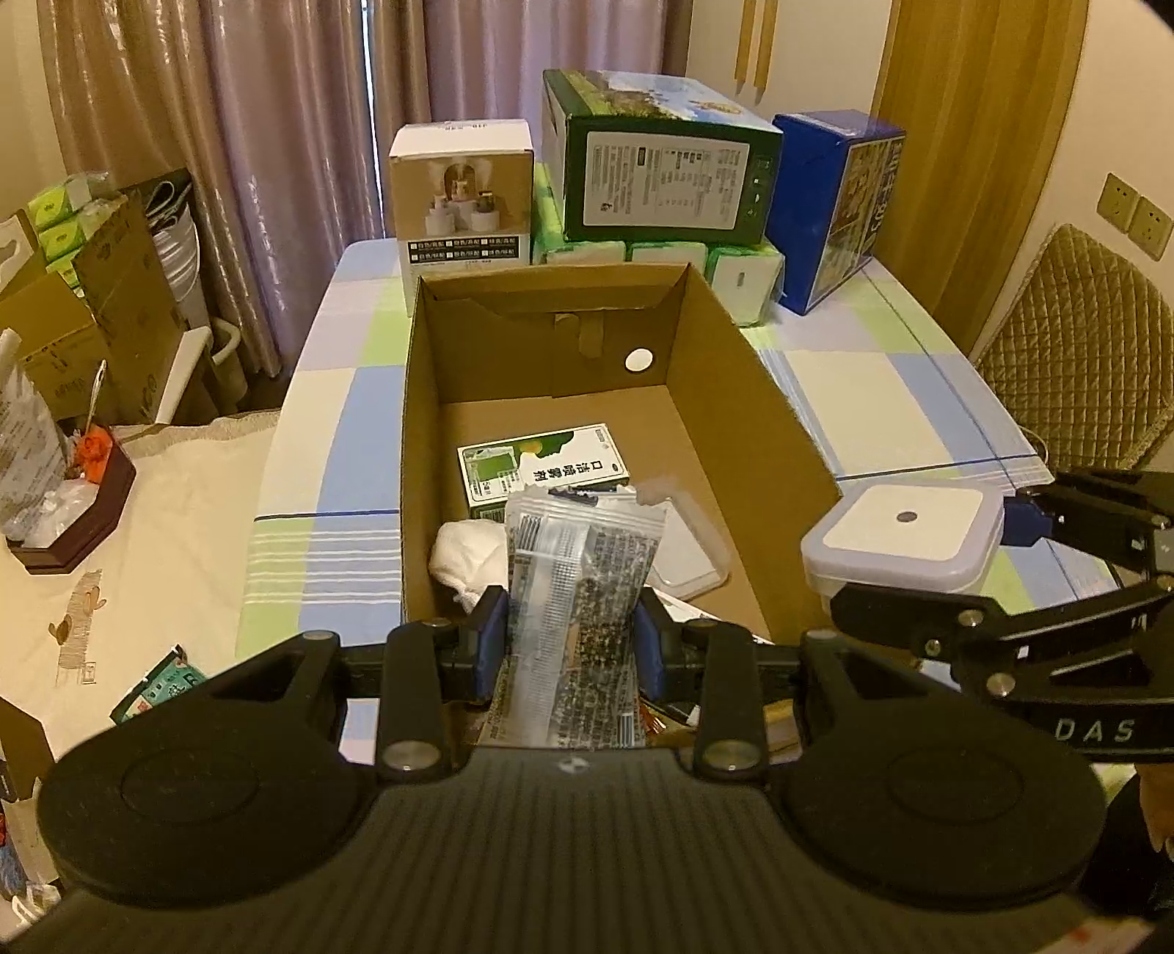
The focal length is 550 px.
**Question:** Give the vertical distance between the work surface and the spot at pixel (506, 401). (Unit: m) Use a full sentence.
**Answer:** The spot at pixel (506, 401) is 0.000 m above the work surface.

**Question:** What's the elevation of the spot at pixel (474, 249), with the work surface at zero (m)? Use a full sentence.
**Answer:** Measured up from the work surface, the spot at pixel (474, 249) is at 0.078 m.

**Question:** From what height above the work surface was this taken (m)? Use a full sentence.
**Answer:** The lens's height over the work surface is 0.327 m.

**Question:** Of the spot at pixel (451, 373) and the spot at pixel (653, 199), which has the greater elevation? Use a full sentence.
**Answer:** Of the spot at pixel (451, 373) and the spot at pixel (653, 199), the spot at pixel (653, 199) is higher.

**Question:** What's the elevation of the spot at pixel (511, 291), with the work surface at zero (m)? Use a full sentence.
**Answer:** Relative to the work surface, the height of the spot at pixel (511, 291) is 0.109 m.

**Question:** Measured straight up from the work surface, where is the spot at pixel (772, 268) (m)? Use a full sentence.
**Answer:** Relative to the work surface, the height of the spot at pixel (772, 268) is 0.076 m.

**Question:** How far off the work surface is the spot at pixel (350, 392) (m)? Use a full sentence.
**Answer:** Measured up from the work surface, the spot at pixel (350, 392) is at 0.000 m.

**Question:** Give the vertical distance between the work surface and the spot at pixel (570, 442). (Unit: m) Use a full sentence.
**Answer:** Measured up from the work surface, the spot at pixel (570, 442) is at 0.032 m.

